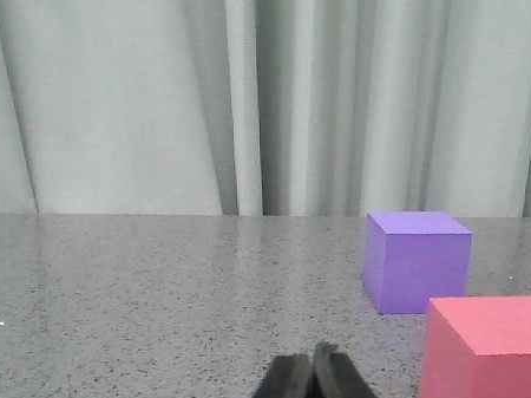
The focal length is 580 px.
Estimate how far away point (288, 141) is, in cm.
64.7
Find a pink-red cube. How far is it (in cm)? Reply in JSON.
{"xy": [516, 377], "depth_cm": 23.5}
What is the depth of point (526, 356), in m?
0.233
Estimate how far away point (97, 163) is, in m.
0.623
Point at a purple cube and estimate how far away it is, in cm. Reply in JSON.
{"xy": [417, 248], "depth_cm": 39.2}
